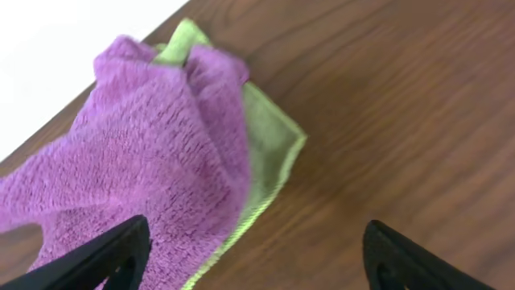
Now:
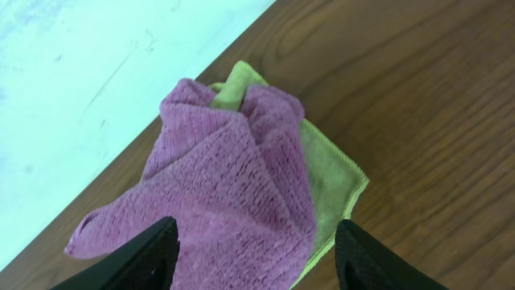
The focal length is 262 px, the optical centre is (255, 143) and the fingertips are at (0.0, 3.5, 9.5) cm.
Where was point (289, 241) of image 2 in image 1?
[219, 189]
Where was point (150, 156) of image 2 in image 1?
[79, 115]
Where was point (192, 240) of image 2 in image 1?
[119, 200]
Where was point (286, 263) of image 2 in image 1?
[216, 215]
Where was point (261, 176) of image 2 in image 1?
[193, 123]
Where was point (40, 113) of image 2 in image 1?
out of view
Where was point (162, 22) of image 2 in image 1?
out of view
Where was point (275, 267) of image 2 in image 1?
[205, 220]
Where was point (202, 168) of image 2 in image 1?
[130, 117]
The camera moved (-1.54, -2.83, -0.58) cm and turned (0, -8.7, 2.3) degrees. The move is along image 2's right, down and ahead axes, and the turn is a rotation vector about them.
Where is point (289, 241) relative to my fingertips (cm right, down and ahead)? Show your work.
In image 1: (219, 189)
Lens distortion: small
Corrected for the turn = (219, 189) rotated by (0, 8.7, -2.3) degrees = (261, 189)
Disparity in y = 189 - 241 = -52 px
Pixels from centre = 189 - 143 = 46 px
Depth = (focal length * move down - pixels from centre * move ahead) / disparity = (262 * (-2.83) - 46 * (-0.58)) / (-52) = (-741.46 - (-26.68)) / (-52) = -714.78 / (-52) = 13.7 cm
Right of the camera = (x - centre x) * depth / focal length = (289 - 255) * 13.7 / 262 = 1.8 cm
Down from the camera = (y - centre y) * depth / focal length = (241 - 143) * 13.7 / 262 = 5.1 cm
Offset = (right, down, depth) - fingertips = (1.8, 5.1, 13.7) - (0.0, 3.5, 9.5) = (1.8, 1.6, 4.2) cm
If I closed now, would that point be between the fingertips? no
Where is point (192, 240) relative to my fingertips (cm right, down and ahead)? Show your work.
In image 1: (119, 200)
Lens distortion: small
Corrected for the turn = (119, 200) rotated by (0, 8.7, -2.3) degrees = (168, 201)
Disparity in y = 201 - 240 = -39 px
Pixels from centre = 201 - 143 = 58 px
Depth = (focal length * move down - pixels from centre * move ahead) / disparity = (262 * (-2.83) - 58 * (-0.58)) / (-39) = (-741.46 - (-33.64)) / (-39) = -707.82 / (-39) = 18.1 cm
Right of the camera = (x - centre x) * depth / focal length = (192 - 255) * 18.1 / 262 = -4.4 cm
Down from the camera = (y - centre y) * depth / focal length = (240 - 143) * 18.1 / 262 = 6.7 cm
Offset = (right, down, depth) - fingertips = (-4.4, 6.7, 18.1) - (0.0, 3.5, 9.5) = (-4.4, 3.2, 8.6) cm
If I closed now, would that point be between the fingertips? no
